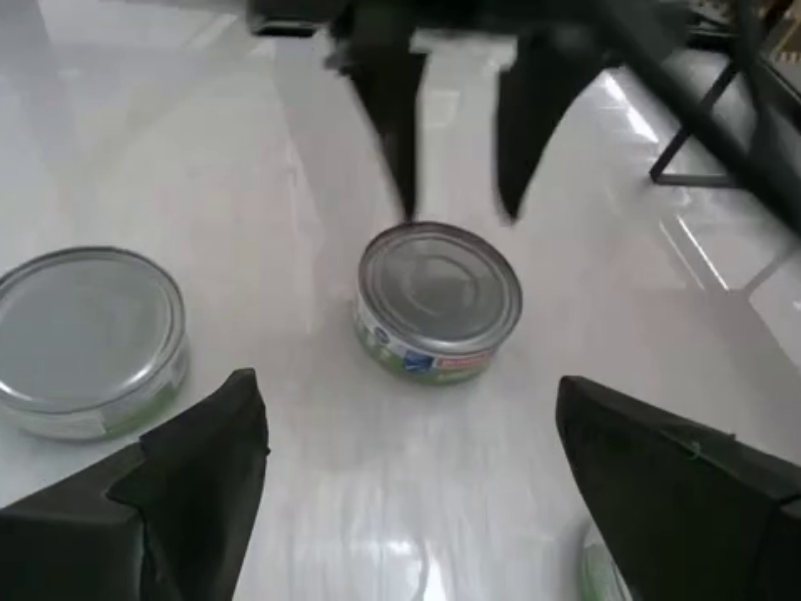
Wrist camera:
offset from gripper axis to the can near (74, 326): 13.8 centimeters left and 3.4 centimeters down.
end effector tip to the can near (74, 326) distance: 18.3 centimeters.
